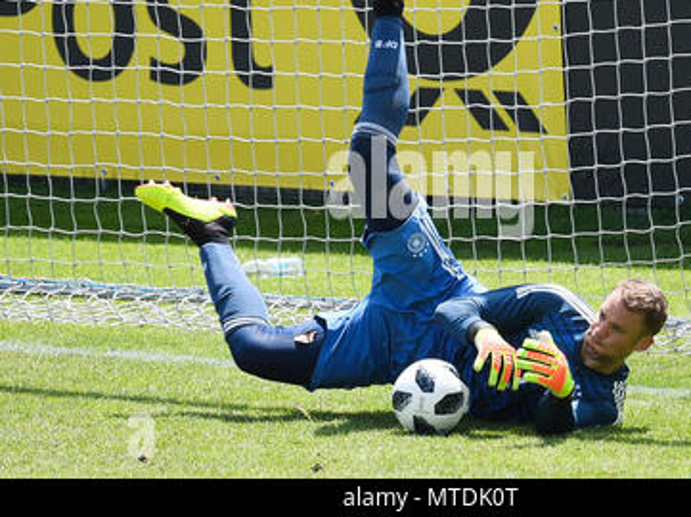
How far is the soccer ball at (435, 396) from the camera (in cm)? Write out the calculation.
Edge pixels: (391, 396), (469, 396)
Actual span ~ 29.4 cm
Apparent span = 469 - 391 = 78 px
Focal length ~ 2680 px
Distance from the camera = focal length * actual span / apparent span = 2680 * 29.4 / 78 = 1010.2 cm
